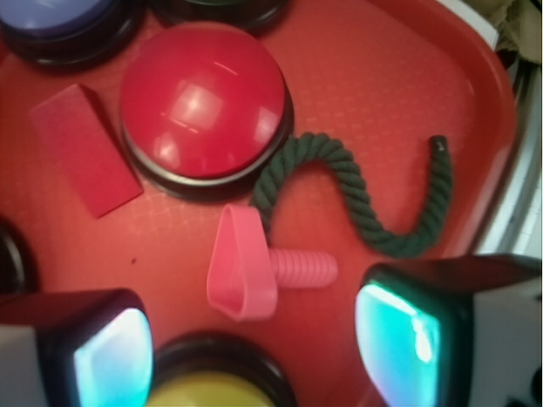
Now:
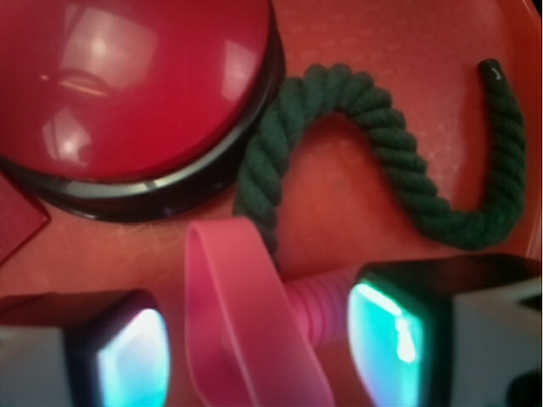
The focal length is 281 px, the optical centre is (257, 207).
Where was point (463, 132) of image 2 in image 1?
[407, 182]
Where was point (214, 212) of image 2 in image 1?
[237, 204]
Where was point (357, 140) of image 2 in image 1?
[332, 177]
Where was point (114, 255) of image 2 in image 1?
[176, 219]
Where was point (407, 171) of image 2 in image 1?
[357, 200]
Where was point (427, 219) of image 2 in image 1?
[365, 231]
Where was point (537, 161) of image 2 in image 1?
[458, 209]
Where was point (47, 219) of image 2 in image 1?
[141, 191]
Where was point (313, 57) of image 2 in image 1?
[314, 122]
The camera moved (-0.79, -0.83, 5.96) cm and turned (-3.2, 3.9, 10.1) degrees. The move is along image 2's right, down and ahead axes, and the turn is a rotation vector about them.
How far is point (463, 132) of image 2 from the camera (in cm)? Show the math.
Same point in image 1: (407, 182)
Lens distortion: too large to triangulate
Estimated depth ≈ 10.0 cm
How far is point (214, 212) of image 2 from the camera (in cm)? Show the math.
Same point in image 1: (237, 204)
Lens distortion: small
With the camera's turn undone = (237, 204) rotated by (3.2, -3.9, -10.1) degrees = (216, 194)
Disparity in y = 194 - 212 = -18 px
Pixels from centre = 194 - 207 = -13 px
Depth = (focal length × move down - pixels from centre × move ahead) / disparity = (281 × (-0.83) - (-13) × 5.96) / (-18) = (-233.23 - (-77.48)) / (-18) = -155.75 / (-18) = 8.7 cm
